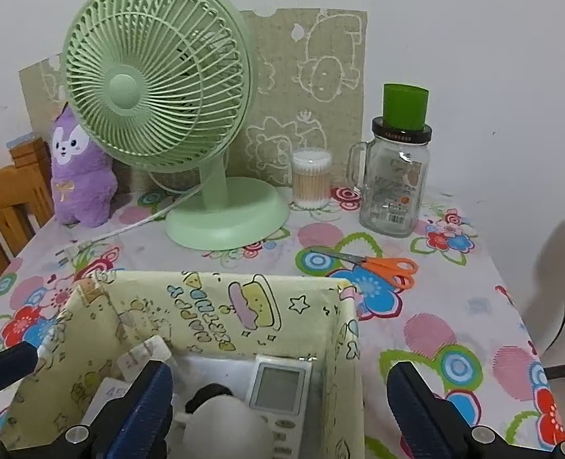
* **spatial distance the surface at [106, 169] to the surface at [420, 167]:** 445 millimetres
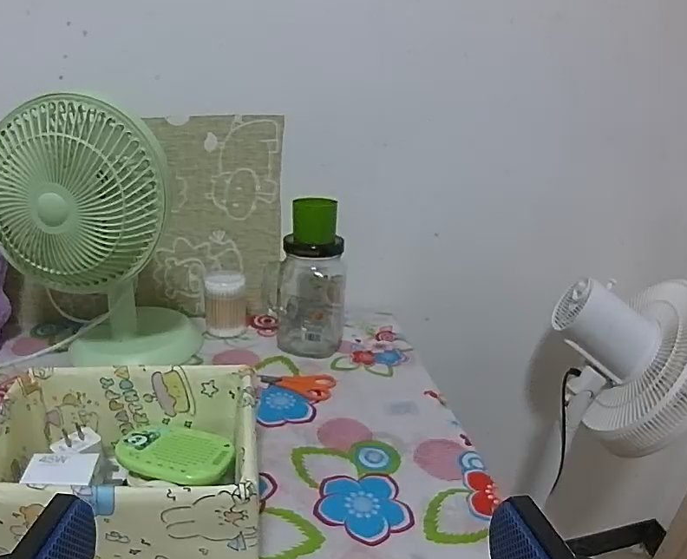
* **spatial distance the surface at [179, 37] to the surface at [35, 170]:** 291 millimetres
